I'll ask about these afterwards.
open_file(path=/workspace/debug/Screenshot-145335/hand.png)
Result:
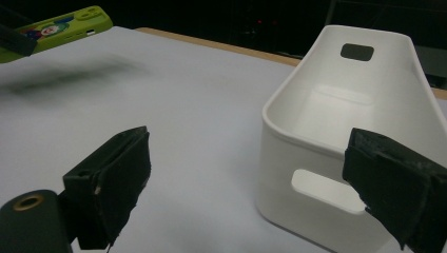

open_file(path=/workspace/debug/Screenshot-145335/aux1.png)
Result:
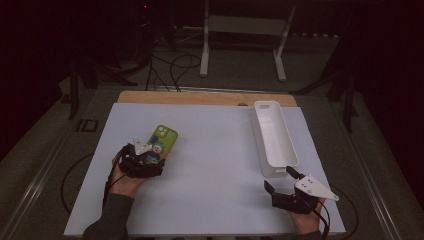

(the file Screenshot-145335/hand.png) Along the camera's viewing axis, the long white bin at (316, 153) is 4.6 in out.
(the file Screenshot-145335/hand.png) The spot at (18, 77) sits 14.9 in from the camera.
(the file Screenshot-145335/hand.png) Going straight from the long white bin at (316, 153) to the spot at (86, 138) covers 9.8 in.
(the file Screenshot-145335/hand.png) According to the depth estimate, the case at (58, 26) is 12.7 in from the camera.
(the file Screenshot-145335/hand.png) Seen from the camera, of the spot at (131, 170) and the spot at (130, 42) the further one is the spot at (130, 42).
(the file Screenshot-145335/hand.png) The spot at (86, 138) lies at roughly 10.2 in from the camera.
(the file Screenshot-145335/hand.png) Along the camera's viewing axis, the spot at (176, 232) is 6.9 in out.
